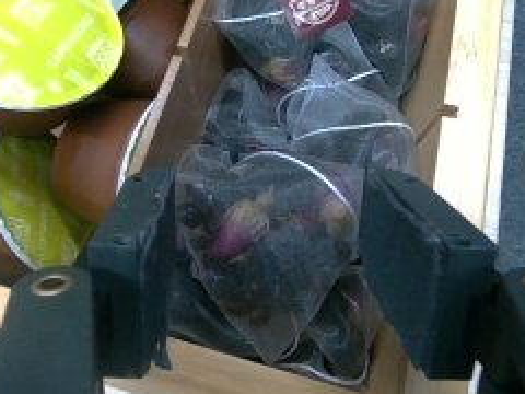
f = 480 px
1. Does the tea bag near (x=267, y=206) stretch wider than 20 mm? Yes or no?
Yes
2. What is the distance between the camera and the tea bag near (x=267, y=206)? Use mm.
114
